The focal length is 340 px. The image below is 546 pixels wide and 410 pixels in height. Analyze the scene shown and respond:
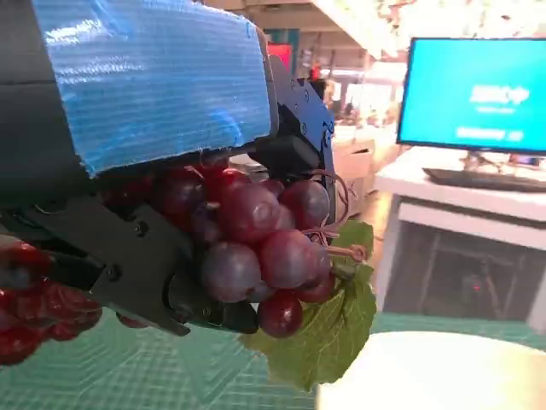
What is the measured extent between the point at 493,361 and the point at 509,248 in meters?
1.195

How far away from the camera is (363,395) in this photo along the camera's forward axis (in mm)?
243

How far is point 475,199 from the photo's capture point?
40.38 inches

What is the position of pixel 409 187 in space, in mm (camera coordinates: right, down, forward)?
(455, -65, 1107)

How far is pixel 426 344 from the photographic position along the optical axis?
0.270m

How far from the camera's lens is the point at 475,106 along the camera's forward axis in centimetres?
110.6

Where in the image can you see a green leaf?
(328,335)

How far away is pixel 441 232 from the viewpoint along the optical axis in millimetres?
1271

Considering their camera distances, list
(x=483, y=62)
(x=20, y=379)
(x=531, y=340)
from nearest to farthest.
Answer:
1. (x=20, y=379)
2. (x=531, y=340)
3. (x=483, y=62)

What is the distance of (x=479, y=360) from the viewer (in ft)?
0.886

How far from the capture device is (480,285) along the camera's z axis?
129.6 cm

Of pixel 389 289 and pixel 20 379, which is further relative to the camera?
pixel 389 289

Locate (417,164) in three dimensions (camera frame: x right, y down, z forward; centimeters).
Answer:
(64.3, -18.8, 147.0)

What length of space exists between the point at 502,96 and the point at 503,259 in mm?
595

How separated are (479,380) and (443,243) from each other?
44.14 inches

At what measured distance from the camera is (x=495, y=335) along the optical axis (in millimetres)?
382

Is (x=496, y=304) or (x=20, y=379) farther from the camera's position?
(x=496, y=304)

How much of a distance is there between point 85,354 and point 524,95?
133.0 centimetres
